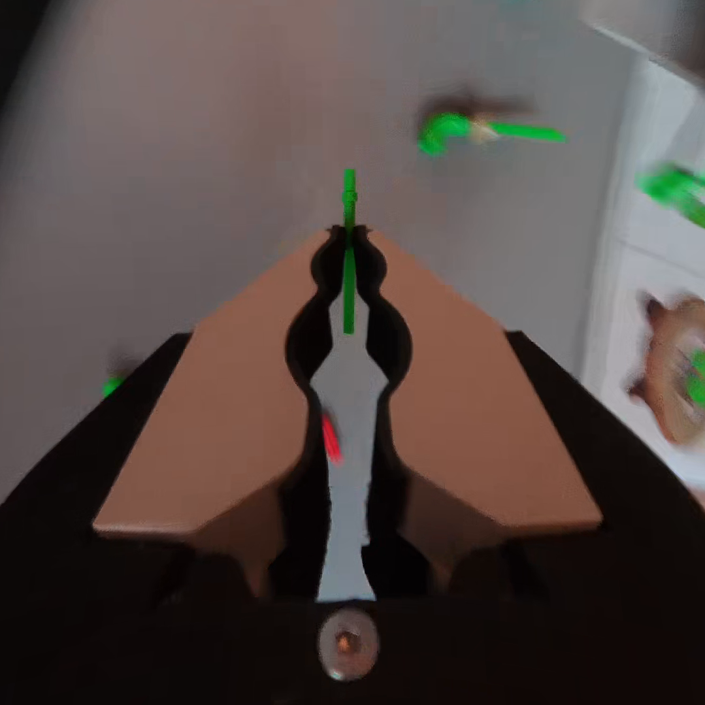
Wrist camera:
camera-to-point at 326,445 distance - 0.19 meters.
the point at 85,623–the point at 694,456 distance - 0.27 meters.
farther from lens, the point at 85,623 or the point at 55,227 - The point at 55,227.
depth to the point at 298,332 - 0.10 meters.
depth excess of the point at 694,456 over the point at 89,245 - 0.09 meters.
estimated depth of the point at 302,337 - 0.10 meters.
